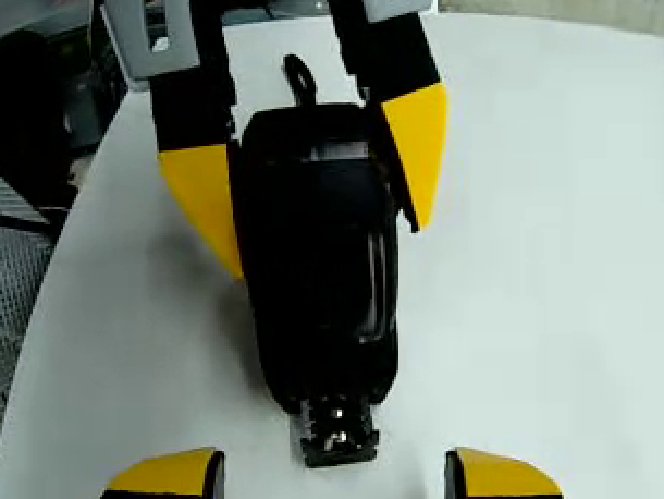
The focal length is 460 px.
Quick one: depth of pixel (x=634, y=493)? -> about 12.2 centimetres
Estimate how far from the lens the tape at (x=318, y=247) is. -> about 12.0 centimetres
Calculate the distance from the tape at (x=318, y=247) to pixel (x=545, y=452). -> about 10.9 centimetres
